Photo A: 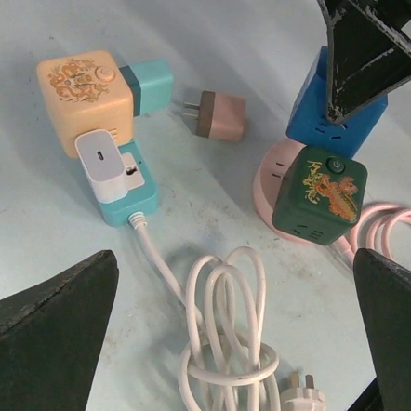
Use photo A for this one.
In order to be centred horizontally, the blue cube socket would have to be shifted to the left.
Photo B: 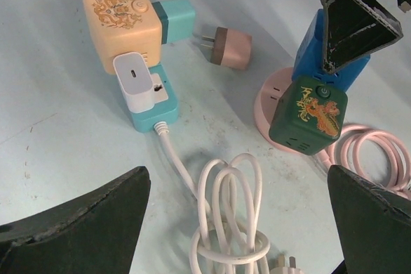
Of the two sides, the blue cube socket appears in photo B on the right.
